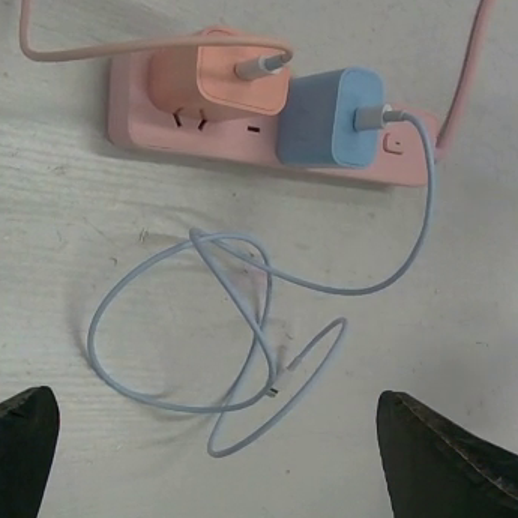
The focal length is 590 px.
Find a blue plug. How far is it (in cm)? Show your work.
Position in the image: (319, 135)
Edges: (329, 165), (331, 70)
Apparent span = √((331 - 329)² + (165 - 70)²) = 95 px
Actual span ≈ 4.1 cm
Distance = focal length · actual span / apparent span = 590 · 4.1 / 95 = 25.5 cm
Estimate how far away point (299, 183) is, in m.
0.34
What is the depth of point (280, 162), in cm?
29.6
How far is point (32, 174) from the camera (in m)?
0.26
